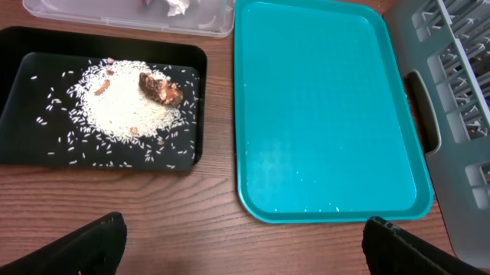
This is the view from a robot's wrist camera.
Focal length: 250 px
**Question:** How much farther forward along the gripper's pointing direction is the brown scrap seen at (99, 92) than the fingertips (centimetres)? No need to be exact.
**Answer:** Approx. 27 cm.

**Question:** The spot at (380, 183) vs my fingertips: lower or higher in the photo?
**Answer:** The spot at (380, 183) is higher in the photo.

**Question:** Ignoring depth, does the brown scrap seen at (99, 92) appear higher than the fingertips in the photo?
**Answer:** Yes.

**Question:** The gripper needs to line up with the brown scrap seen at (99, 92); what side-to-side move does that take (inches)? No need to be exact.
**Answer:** 8 in to the left, approximately.

